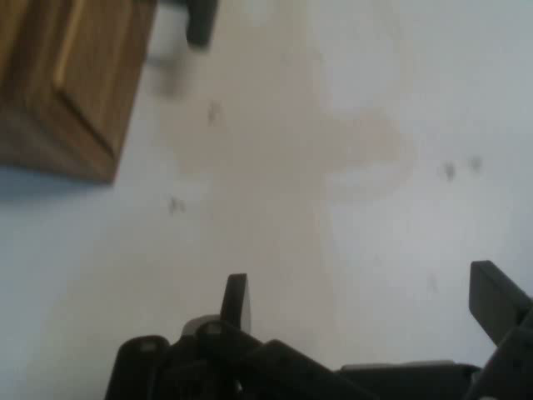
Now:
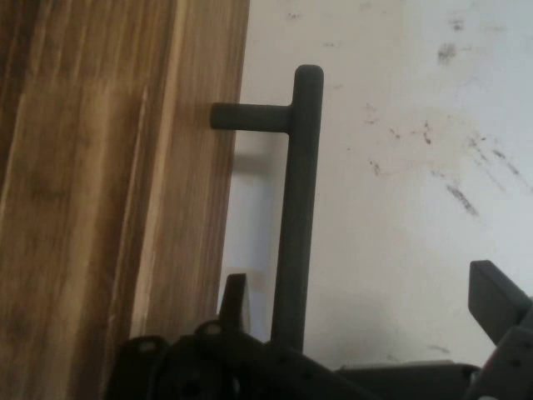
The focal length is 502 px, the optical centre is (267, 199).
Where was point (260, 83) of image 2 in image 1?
out of view
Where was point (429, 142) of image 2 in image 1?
out of view
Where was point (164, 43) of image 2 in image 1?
out of view
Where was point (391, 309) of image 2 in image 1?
[291, 32]
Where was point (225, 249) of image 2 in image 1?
out of view
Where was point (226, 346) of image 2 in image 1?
on the gripper
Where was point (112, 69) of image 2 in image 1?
out of view
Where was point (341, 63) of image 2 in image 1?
out of view
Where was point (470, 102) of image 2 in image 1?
out of view
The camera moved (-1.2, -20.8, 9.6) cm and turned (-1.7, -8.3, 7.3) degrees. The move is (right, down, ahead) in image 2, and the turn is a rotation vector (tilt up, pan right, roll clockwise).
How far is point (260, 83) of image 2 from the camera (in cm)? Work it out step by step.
Match in image 1: out of view, so can't triangulate
Estimated depth ~ 32.8 cm
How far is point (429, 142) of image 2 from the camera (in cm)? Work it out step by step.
Match in image 1: out of view, so can't triangulate
Estimated depth ~ 30.5 cm
